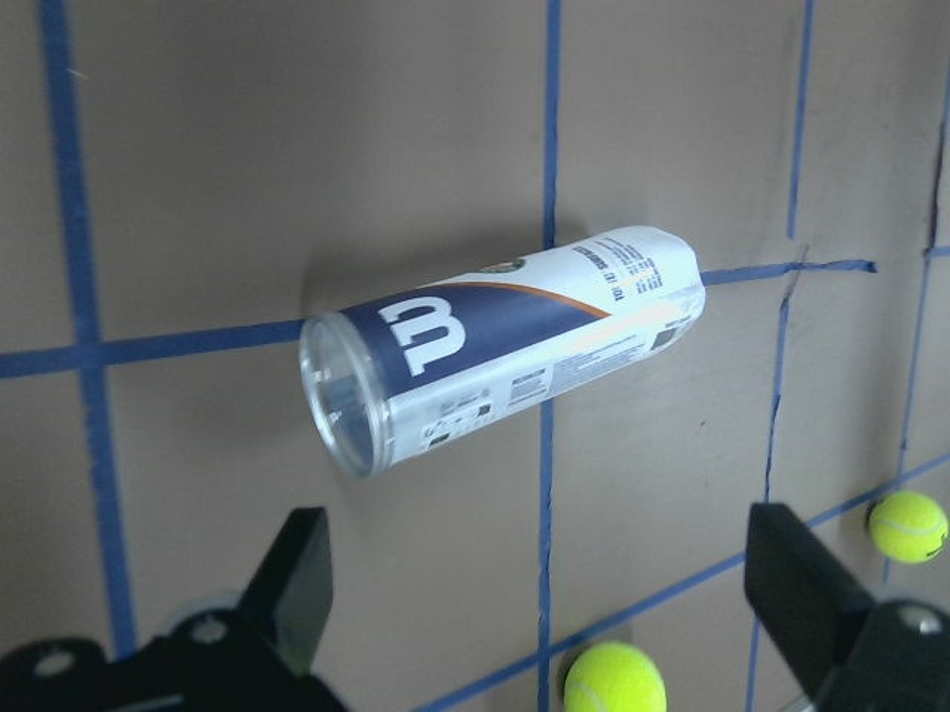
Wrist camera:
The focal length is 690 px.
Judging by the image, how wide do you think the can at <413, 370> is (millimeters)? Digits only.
69

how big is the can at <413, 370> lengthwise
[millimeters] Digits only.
217

